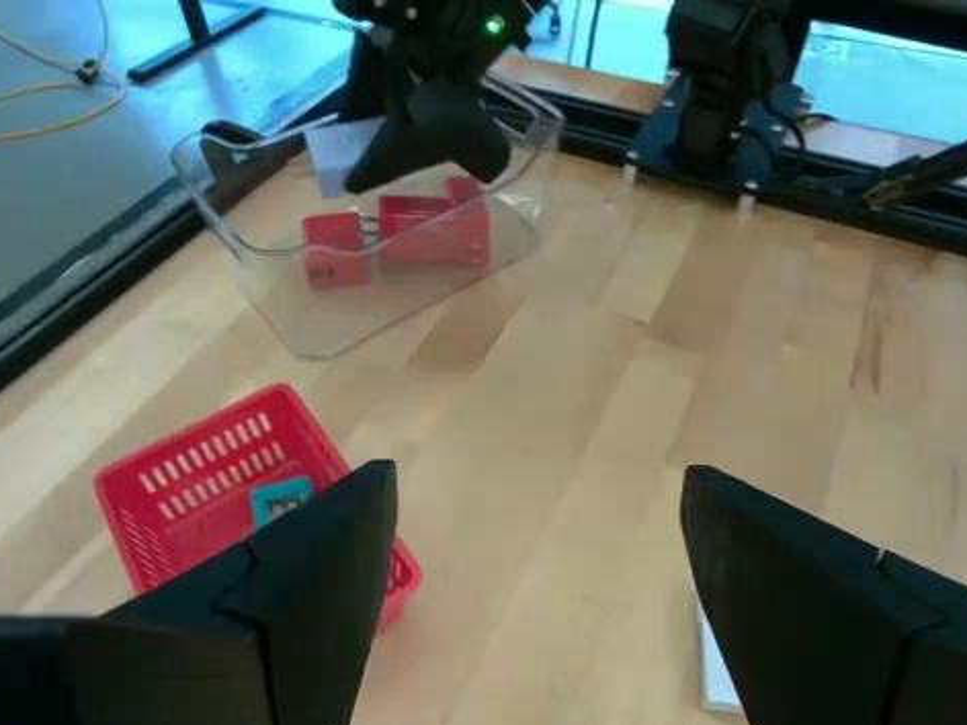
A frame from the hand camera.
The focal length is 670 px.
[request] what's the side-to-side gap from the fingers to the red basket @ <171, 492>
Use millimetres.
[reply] left by 183 mm
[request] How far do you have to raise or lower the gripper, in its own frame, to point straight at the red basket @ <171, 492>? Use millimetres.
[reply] down by 135 mm
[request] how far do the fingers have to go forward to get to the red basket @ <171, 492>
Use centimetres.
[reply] 23.2 cm
